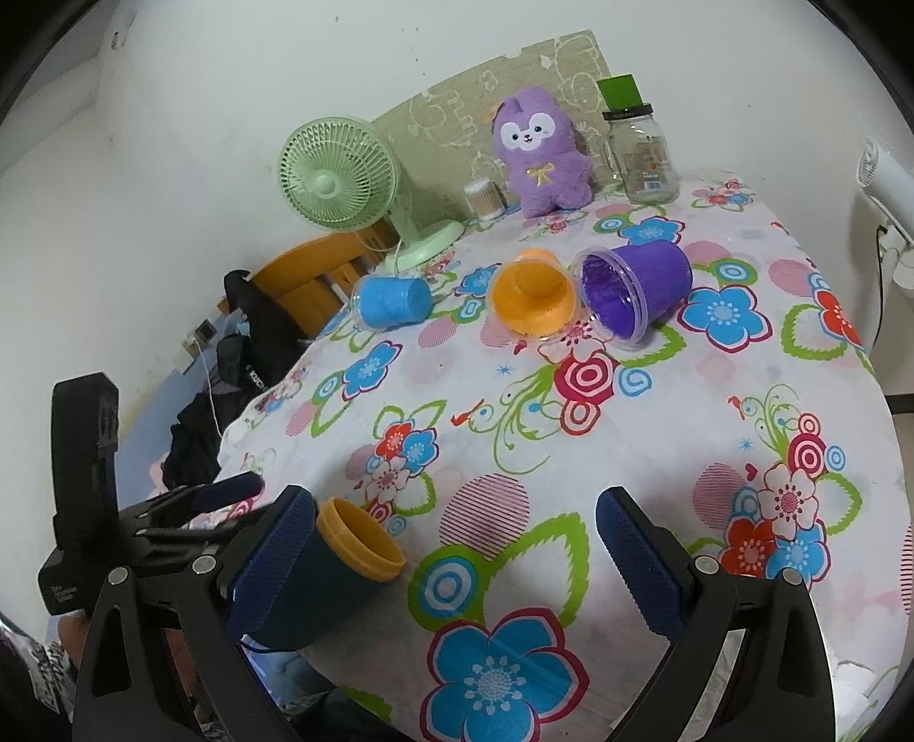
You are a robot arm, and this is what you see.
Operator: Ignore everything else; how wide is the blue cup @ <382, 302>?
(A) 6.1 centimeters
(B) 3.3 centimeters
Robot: A
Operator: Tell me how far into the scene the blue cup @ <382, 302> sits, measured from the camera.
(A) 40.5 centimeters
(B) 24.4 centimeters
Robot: A
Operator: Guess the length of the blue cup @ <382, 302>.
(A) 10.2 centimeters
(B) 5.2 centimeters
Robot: A
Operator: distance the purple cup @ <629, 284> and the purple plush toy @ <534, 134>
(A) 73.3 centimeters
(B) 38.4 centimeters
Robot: B
